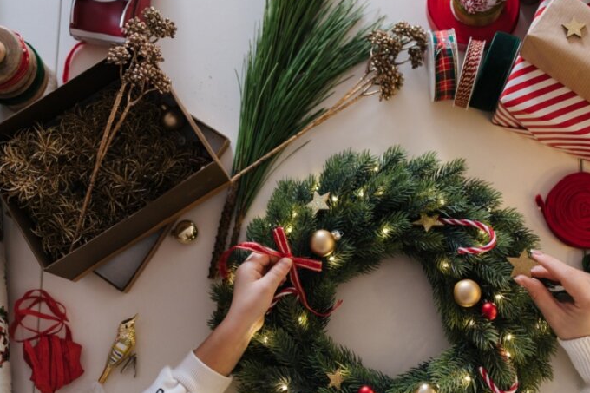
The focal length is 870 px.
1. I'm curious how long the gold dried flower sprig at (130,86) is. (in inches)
11.3in.
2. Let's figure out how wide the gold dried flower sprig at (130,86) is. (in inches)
3.1in.
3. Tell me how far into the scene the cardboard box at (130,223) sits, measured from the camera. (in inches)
40.0in.
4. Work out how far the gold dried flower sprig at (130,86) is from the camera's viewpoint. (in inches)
40.3in.
